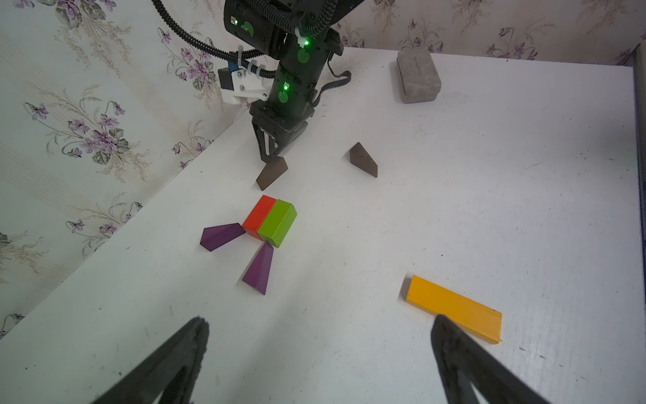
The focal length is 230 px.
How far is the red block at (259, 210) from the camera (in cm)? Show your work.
Actual size ≈ 6.3 cm
Edge pixels: (251, 235), (265, 195)
Size in pixels = sqrt((265 - 251)^2 + (235 - 195)^2) = 42 px
Depth = focal length * actual size / size in pixels = 230 * 6.3 / 42 = 34.5 cm
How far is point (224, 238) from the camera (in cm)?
35.8
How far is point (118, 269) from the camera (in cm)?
38.1
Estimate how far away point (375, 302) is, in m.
0.28
